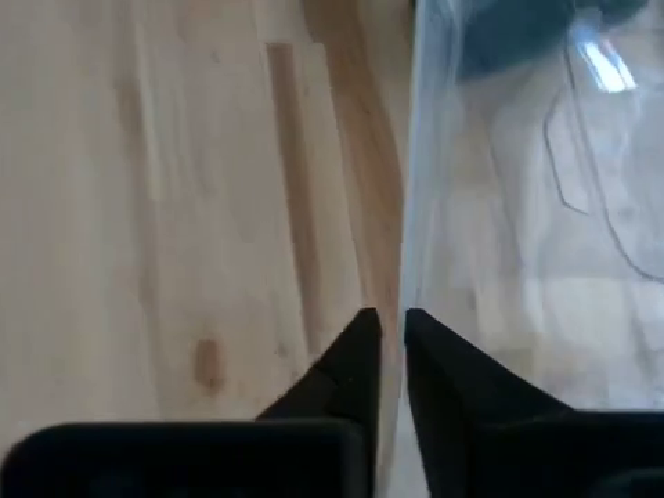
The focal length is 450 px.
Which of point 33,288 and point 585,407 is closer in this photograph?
point 33,288

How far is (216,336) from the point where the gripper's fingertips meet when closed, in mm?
212

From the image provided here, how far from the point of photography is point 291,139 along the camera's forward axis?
1.078 feet

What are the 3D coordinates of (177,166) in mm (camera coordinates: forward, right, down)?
(309, -104, -56)

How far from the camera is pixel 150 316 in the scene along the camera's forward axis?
0.29m

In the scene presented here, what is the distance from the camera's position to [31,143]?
29.2 centimetres

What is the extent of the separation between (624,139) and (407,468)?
0.34 metres

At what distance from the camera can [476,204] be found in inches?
13.89

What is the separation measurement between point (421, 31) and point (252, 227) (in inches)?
8.42

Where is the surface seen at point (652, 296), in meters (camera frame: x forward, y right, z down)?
(0.374, 0.277, 0.041)

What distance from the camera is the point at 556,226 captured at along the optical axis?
1.198 feet

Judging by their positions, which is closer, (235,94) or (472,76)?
(235,94)

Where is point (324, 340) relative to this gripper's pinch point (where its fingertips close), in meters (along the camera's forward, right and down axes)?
(0.202, -0.020, 0.044)

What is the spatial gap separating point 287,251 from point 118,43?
0.18 metres

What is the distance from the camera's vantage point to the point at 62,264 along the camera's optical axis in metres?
0.28

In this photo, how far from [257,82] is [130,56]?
0.286ft

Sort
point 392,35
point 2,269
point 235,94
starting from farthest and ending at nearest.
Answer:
point 392,35 > point 235,94 > point 2,269

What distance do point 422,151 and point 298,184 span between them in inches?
4.06

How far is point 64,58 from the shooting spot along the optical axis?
12.00 inches

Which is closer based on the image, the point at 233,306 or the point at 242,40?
the point at 233,306

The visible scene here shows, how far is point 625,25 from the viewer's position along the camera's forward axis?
1.354ft

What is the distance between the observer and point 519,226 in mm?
358

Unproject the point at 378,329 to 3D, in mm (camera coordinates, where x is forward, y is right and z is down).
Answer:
(93, 10, 17)

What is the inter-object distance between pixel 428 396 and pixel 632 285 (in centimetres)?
37.7

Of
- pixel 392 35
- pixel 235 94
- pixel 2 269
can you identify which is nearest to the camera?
pixel 2 269

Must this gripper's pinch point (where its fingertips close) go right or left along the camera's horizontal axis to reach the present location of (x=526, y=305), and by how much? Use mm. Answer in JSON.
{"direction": "right", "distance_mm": 139}

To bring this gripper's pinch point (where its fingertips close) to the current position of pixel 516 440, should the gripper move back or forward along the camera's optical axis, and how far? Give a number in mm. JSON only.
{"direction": "back", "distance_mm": 60}
